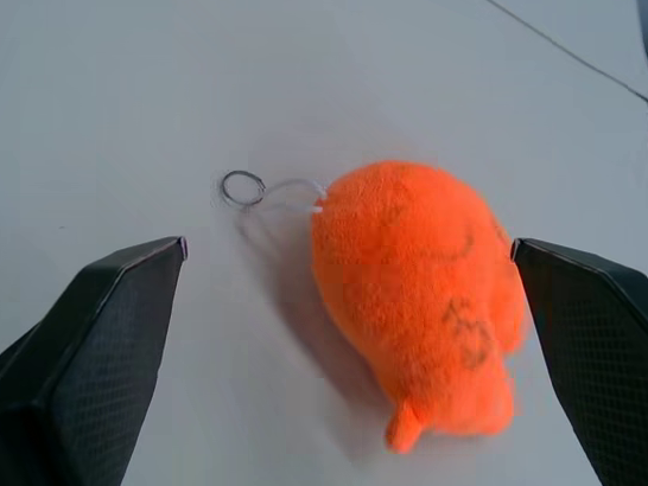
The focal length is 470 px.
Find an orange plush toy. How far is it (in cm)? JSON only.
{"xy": [417, 279], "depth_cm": 13.8}
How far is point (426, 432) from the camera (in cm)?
16.5
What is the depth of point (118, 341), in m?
0.070
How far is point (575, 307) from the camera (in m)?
0.080
